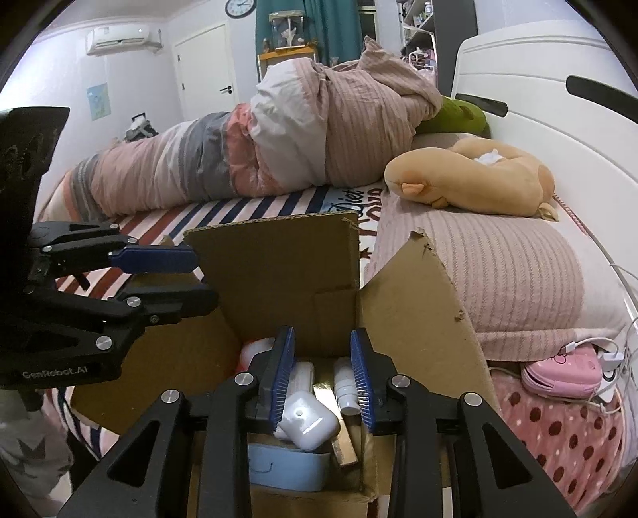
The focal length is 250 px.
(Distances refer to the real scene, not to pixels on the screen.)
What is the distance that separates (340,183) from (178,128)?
1.702ft

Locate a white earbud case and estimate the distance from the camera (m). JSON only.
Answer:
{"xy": [309, 422], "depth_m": 0.176}

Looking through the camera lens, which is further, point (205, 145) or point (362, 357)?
point (205, 145)

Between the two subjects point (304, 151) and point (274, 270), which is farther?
point (304, 151)

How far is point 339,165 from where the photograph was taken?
0.535m

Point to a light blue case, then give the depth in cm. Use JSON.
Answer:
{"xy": [287, 466], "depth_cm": 11.8}

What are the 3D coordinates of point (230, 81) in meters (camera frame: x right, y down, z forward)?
(-1.103, -2.387, 2.237)

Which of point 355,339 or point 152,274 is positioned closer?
point 355,339

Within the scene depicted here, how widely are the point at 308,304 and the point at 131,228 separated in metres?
0.688

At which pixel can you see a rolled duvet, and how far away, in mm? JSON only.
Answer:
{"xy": [279, 132], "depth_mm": 452}

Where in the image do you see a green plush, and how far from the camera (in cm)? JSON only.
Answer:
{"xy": [455, 116], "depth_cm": 52.0}

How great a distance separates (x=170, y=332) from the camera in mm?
156

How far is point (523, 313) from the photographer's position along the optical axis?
0.611 ft

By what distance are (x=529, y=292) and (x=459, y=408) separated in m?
0.213

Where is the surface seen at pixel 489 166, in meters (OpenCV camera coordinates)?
(0.275, -0.170, 0.298)

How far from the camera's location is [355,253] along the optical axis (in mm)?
169

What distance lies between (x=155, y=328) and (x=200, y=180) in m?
0.535

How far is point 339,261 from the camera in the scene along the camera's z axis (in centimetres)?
17.5

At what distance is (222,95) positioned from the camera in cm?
237.5

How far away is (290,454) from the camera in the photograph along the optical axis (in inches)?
4.97

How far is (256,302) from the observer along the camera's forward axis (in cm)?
20.9

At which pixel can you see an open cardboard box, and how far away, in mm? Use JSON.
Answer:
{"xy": [279, 255], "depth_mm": 173}
